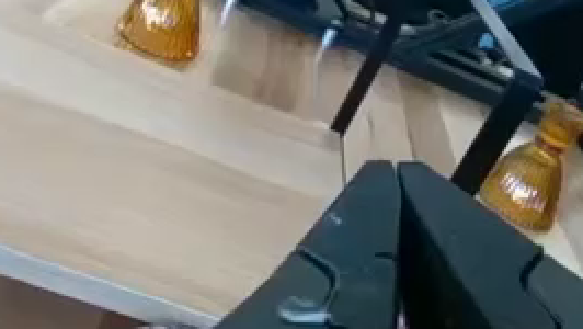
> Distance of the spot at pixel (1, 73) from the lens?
approximately 35.5 centimetres
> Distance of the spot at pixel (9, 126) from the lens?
approximately 31.9 centimetres
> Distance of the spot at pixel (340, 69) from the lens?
approximately 73.2 centimetres
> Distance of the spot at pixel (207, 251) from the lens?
approximately 30.8 centimetres
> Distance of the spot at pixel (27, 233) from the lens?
approximately 27.8 centimetres
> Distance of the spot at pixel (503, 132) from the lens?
approximately 23.0 centimetres
